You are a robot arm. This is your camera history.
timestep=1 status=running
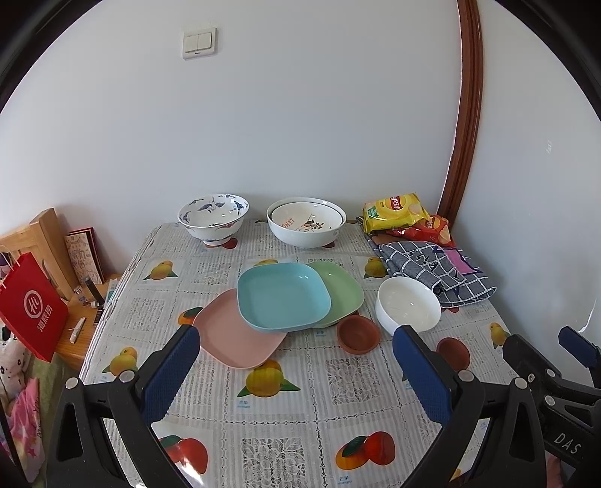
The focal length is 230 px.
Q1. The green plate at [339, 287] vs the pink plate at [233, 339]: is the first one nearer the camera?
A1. No.

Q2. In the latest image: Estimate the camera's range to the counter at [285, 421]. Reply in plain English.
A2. The depth is 253 millimetres.

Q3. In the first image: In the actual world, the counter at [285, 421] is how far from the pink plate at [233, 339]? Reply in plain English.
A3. Roughly 154 millimetres in a straight line.

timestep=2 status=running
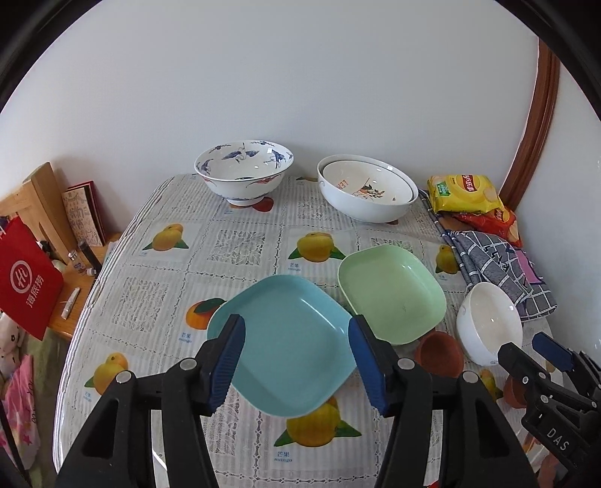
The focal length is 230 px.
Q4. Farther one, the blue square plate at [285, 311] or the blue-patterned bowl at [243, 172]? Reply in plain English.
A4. That would be the blue-patterned bowl.

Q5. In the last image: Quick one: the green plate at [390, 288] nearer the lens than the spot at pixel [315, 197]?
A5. Yes.

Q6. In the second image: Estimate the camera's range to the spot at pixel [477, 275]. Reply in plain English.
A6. Maybe 302 millimetres.

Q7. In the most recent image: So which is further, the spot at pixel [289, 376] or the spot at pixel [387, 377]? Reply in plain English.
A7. The spot at pixel [289, 376] lies farther out.

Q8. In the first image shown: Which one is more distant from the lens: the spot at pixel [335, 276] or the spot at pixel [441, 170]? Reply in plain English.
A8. The farther one is the spot at pixel [441, 170].

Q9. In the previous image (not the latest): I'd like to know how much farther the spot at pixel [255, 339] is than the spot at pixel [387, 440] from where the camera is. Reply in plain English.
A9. Depth difference is 124 millimetres.

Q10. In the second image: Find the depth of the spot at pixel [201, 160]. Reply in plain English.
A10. 379 millimetres or so.

